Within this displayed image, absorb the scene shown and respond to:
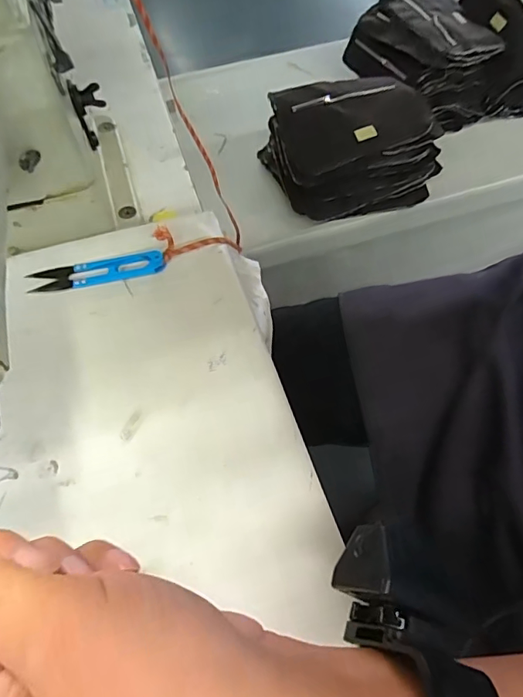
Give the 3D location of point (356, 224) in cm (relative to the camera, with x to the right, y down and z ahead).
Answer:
(14.4, -18.5, 70.5)

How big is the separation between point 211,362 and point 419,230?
1.804 ft

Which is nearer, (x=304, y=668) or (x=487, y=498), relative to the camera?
(x=304, y=668)

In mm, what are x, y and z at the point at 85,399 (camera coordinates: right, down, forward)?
(-119, 35, 333)

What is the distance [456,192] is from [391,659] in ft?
2.301

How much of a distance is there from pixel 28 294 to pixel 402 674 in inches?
13.68

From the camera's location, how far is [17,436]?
32.0 centimetres

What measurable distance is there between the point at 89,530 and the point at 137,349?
0.125 meters

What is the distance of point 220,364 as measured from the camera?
13.23 inches

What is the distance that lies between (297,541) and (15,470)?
0.601 feet

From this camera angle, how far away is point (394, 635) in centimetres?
18.0

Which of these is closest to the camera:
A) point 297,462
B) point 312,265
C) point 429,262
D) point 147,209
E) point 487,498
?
point 297,462

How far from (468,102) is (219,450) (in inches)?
27.58

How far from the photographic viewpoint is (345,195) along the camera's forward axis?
2.186ft

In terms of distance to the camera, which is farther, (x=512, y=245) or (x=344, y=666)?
(x=512, y=245)

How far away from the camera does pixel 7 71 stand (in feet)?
1.012

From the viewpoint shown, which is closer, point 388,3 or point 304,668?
point 304,668

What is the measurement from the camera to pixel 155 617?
0.133 metres

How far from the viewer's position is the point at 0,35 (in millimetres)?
302

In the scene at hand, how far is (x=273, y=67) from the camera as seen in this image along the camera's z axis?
91.1 centimetres

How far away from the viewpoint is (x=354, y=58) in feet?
2.649

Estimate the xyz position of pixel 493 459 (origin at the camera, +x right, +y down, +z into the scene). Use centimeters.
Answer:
(20.3, 9.7, 39.0)

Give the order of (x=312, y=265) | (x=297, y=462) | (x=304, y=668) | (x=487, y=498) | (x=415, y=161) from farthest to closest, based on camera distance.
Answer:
(x=312, y=265), (x=415, y=161), (x=487, y=498), (x=297, y=462), (x=304, y=668)
